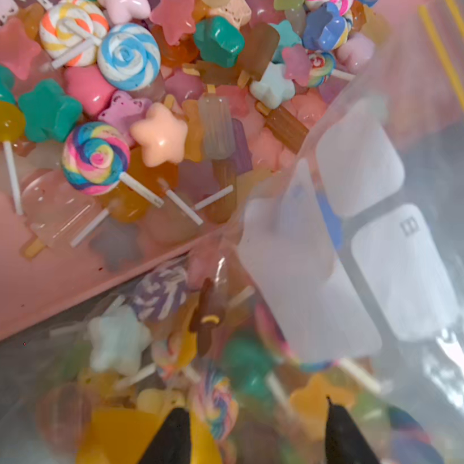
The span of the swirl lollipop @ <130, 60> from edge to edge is 0.03 metres.
